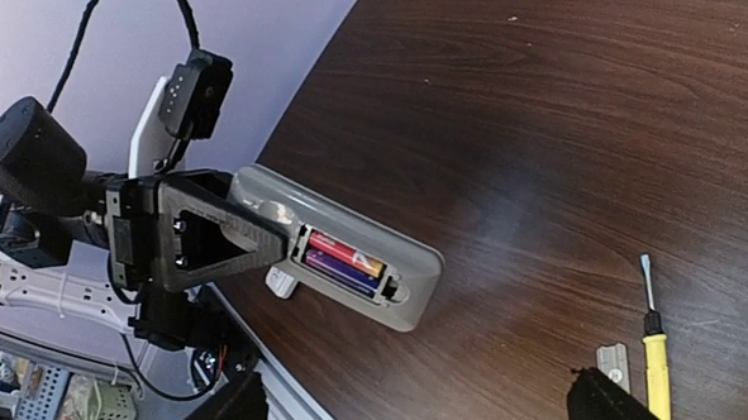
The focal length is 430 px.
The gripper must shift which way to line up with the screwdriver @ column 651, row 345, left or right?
Right for the screwdriver @ column 651, row 345.
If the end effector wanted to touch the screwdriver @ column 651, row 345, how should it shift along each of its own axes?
It's 18.2 cm right, 14.8 cm down and 13.6 cm forward in the gripper's frame.
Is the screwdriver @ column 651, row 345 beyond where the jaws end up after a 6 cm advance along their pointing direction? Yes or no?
Yes
